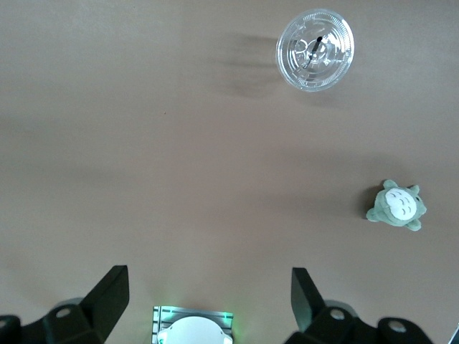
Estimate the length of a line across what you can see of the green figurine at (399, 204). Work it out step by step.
Real size ≈ 10.3 cm
Edge pixels: (375, 199), (426, 210)
Size in the image = √((426 − 375)² + (210 − 199)²) = 52 px
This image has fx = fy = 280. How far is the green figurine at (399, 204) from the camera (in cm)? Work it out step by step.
Distance = focal length × real size ÷ size in the image = 280 × 10.3 ÷ 52 = 55.5 cm
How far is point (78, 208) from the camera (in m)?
0.577
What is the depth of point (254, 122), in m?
0.523
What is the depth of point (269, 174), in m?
0.558
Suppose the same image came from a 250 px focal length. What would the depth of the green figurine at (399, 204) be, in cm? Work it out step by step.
Distance = focal length × real size ÷ size in the image = 250 × 10.3 ÷ 52 = 49.5 cm
